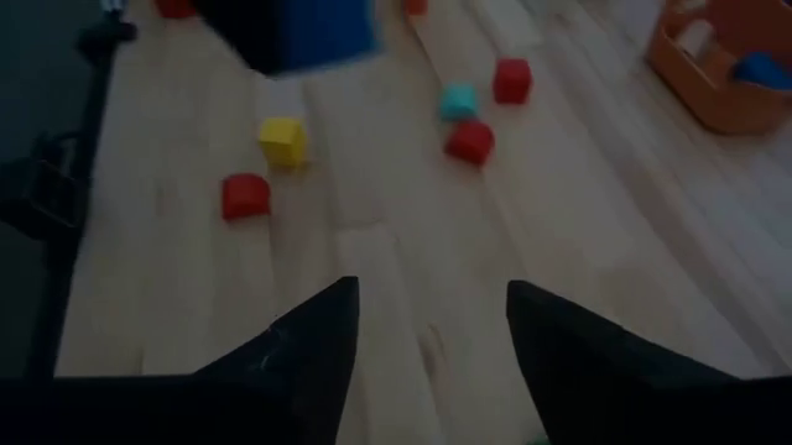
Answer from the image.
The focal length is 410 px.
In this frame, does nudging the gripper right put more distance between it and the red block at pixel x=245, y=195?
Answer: Yes.
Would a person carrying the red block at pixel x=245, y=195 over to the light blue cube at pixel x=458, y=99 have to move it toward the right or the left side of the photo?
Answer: Right.
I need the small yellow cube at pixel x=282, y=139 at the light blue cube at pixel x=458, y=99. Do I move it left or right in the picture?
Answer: Right.
